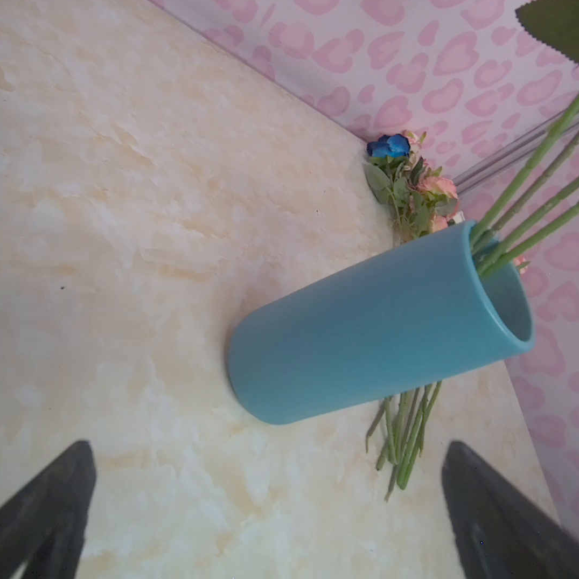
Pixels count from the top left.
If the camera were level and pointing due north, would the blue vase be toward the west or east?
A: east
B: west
A
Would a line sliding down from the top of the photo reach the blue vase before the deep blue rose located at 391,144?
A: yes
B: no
B
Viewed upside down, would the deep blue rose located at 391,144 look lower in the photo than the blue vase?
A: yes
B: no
A
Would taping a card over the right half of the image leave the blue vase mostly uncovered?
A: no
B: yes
A
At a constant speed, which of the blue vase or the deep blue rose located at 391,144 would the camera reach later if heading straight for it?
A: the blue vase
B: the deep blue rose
B
